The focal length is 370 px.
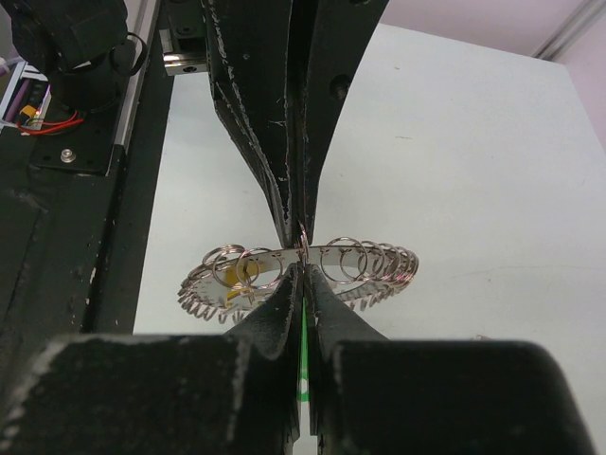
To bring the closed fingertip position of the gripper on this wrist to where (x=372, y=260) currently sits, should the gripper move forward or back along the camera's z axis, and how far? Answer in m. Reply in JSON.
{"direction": "forward", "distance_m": 0.055}

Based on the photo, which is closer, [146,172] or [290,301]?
[290,301]

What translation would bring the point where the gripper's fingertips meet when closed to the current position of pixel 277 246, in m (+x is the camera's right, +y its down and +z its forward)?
(-0.031, 0.002, 0.255)

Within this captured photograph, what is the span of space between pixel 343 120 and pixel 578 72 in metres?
0.514

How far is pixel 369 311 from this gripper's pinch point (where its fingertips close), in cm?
26.8

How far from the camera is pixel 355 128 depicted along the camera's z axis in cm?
50.8

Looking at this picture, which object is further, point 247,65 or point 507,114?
point 507,114

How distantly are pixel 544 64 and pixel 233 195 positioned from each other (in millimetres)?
665

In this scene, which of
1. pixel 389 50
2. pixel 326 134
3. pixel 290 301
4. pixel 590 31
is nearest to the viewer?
pixel 290 301

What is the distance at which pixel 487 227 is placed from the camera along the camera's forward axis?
491mm

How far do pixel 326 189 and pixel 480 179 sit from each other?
0.777 ft

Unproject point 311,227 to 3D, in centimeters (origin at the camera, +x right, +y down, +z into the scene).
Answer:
(0.2, -0.1, 16.7)

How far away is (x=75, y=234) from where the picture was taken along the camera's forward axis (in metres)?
0.355

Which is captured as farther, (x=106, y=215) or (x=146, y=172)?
(x=146, y=172)

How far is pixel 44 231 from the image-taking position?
348mm

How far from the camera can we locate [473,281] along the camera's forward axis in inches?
17.68

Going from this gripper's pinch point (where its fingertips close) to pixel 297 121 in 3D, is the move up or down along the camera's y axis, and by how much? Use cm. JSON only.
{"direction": "up", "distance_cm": 5.6}

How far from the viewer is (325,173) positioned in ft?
1.520

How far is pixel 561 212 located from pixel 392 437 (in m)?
0.630

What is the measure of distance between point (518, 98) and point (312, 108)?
64.7 cm

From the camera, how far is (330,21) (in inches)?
4.15

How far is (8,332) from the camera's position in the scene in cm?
30.8

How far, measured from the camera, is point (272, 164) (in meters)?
0.141

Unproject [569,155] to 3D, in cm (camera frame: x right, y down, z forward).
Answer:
(43.0, -12.1, 60.0)

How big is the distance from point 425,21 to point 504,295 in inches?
20.51

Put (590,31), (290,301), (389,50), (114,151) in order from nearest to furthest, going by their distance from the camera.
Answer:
(290,301) < (114,151) < (389,50) < (590,31)

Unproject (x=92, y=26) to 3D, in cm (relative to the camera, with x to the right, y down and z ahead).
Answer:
(-18.9, -17.8, 32.1)
